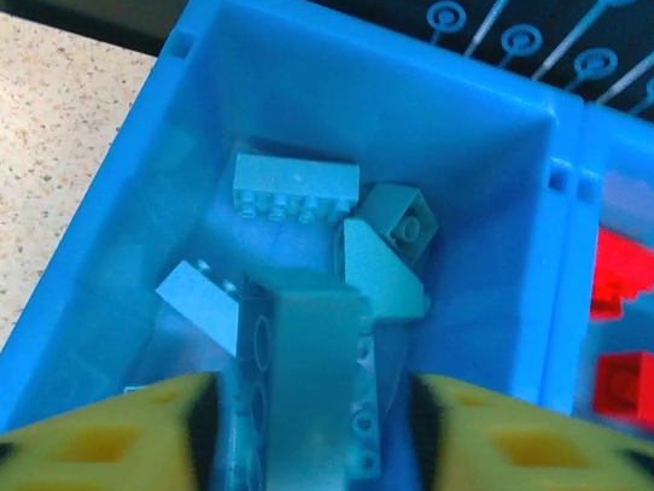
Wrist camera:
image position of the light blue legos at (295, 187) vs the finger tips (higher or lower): Higher.
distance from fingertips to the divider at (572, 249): 11.2 centimetres.
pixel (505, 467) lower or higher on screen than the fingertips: Lower.
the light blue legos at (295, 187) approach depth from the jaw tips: 15.0 centimetres.
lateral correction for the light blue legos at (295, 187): Left by 1.1 centimetres.
